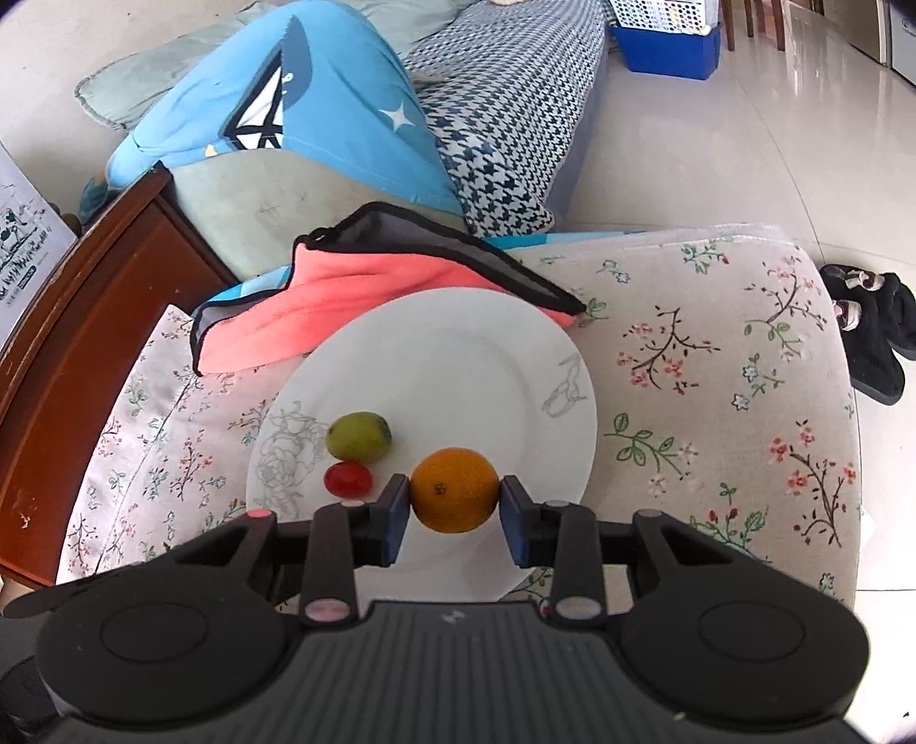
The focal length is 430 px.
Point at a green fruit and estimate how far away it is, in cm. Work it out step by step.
Position in the image: (358, 438)
Opposite edges: (327, 433), (391, 439)
Size in the image = sqrt((391 - 327)**2 + (439 - 433)**2) = 64 px
True size ~ 3.4 cm
Distance = focal length * true size / size in the image = 430 * 3.4 / 64 = 22.8 cm
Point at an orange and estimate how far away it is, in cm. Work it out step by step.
Position in the image: (456, 484)
Opposite edges: (454, 447), (454, 533)
Size in the image = 533 - 447 = 86 px
True size ~ 2.9 cm
Distance = focal length * true size / size in the image = 430 * 2.9 / 86 = 14.5 cm
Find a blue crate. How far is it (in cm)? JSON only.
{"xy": [682, 55], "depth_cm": 97.7}
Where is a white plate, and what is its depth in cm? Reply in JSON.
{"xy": [478, 370], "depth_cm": 23.6}
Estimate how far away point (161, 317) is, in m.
0.40
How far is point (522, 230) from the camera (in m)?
0.47
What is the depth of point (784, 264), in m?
0.20
